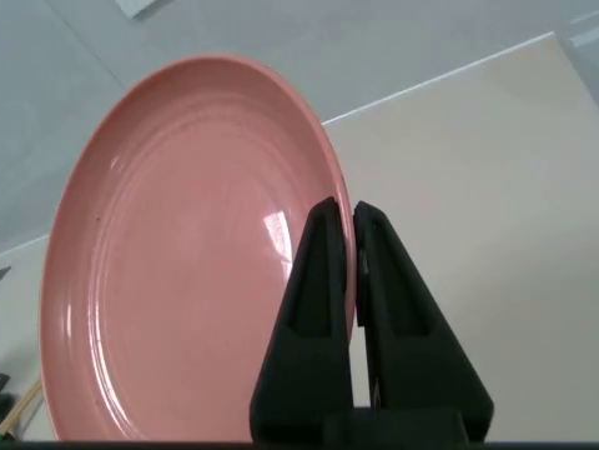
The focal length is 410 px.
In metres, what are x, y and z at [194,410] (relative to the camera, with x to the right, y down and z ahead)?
(-0.040, 0.070, 0.154)

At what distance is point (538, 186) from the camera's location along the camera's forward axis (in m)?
0.335

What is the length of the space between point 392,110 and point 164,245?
17.90 inches

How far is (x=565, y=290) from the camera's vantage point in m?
0.264

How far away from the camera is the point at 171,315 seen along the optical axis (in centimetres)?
17.0

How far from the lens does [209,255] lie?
0.165 metres

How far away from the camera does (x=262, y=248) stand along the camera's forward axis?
0.493 feet

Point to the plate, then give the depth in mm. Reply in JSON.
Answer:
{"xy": [182, 250], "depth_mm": 173}

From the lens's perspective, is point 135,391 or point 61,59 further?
point 61,59

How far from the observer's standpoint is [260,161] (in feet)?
0.505

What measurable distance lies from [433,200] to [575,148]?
0.129 m

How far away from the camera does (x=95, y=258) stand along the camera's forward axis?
0.194 m

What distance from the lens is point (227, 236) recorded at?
16.1 centimetres

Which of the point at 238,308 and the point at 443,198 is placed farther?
the point at 443,198

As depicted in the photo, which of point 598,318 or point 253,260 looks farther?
point 598,318

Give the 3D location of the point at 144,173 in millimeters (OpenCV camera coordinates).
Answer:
(-71, -24, 188)

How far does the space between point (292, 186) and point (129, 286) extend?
95 mm

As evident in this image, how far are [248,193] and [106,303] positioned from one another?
9.0 centimetres
